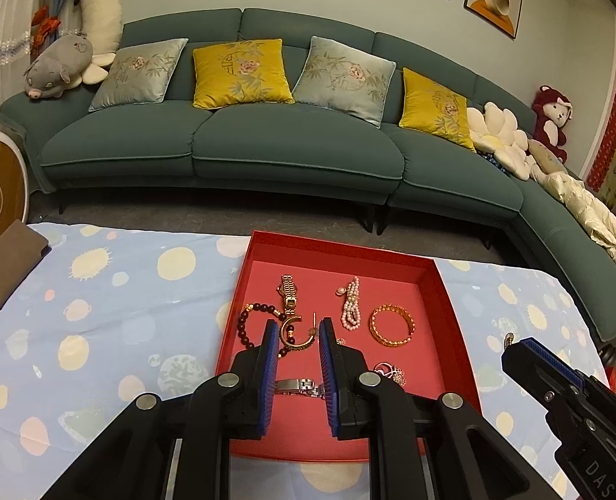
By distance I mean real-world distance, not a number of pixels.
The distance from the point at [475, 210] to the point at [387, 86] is 68 cm.
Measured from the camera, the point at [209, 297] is 29 cm away.
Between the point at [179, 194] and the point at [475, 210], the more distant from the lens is the point at [179, 194].
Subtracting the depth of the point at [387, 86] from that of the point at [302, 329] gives -78 cm.
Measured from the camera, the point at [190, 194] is 111 cm away.
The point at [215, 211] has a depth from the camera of 105 cm.
